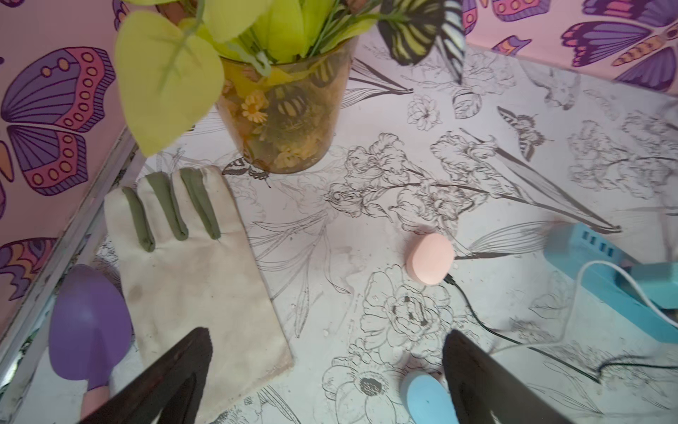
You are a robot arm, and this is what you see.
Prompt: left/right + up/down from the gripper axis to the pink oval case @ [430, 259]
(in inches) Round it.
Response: right 5 in, then down 3 in

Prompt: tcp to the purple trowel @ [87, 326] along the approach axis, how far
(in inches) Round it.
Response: about 4 in

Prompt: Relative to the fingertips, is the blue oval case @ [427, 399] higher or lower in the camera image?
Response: lower

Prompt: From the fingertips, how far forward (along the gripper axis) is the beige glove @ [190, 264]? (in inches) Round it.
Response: about 6 in

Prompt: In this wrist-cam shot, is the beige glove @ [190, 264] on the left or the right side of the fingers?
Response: left

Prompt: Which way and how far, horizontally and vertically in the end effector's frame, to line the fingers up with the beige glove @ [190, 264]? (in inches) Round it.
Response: left 6 in, then down 3 in

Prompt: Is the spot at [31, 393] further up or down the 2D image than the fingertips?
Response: down

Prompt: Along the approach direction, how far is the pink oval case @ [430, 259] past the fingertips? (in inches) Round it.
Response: about 6 in

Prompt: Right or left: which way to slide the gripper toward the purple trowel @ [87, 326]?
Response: left

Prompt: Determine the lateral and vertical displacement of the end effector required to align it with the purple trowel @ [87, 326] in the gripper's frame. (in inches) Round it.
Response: left 9 in, then down 4 in

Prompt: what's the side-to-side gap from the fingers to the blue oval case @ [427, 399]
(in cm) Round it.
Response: right 9 cm

